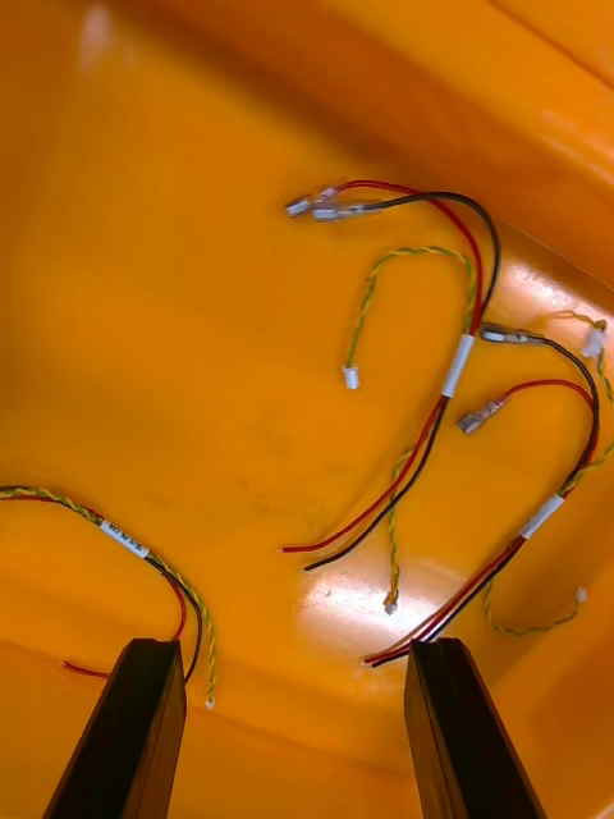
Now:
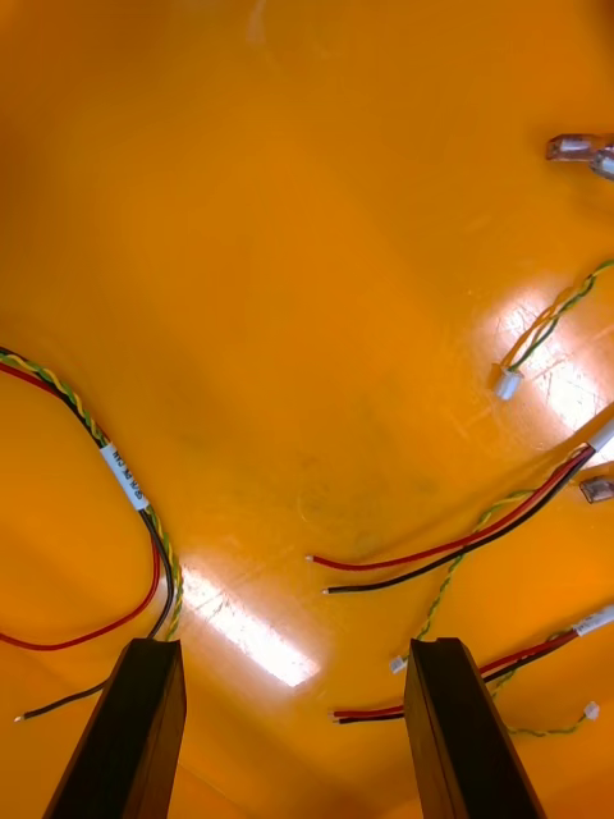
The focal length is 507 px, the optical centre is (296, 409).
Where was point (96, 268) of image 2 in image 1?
[42, 414]
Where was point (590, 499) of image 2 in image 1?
[465, 433]
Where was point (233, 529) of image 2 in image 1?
[215, 548]
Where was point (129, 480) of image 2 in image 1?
[128, 540]
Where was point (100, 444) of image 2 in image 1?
[98, 523]
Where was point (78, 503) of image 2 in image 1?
[105, 567]
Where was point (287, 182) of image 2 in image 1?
[128, 312]
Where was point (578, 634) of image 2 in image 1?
[525, 538]
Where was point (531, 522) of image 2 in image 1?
[434, 465]
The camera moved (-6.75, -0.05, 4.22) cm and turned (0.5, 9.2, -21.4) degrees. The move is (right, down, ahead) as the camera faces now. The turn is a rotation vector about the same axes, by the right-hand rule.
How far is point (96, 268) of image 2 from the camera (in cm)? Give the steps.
Same point in image 1: (42, 414)
Lens distortion: small
With the camera's turn undone = (42, 414) rotated by (-0.5, -9.2, 21.4) degrees = (-50, 301)
Parallax in x = -50 - 96 = -146 px
Pixels from centre = -50 - 296 = -346 px
Depth = (focal length * move right - pixels from centre * move ahead) / parallax = (507 * (-6.75) - (-346) * 4.22) / (-146) = (-3422.25 - (-1460.12)) / (-146) = -1962.13 / (-146) = 13.4 cm
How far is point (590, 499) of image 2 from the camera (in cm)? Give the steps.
Same point in image 1: (465, 433)
Lens distortion: small
With the camera's turn undone = (465, 433) rotated by (-0.5, -9.2, 21.4) degrees = (360, 480)
Parallax in x = 360 - 590 = -230 px
Pixels from centre = 360 - 296 = 64 px
Depth = (focal length * move right - pixels from centre * move ahead) / parallax = (507 * (-6.75) - 64 * 4.22) / (-230) = (-3422.25 - 270.08) / (-230) = -3692.33 / (-230) = 16.1 cm
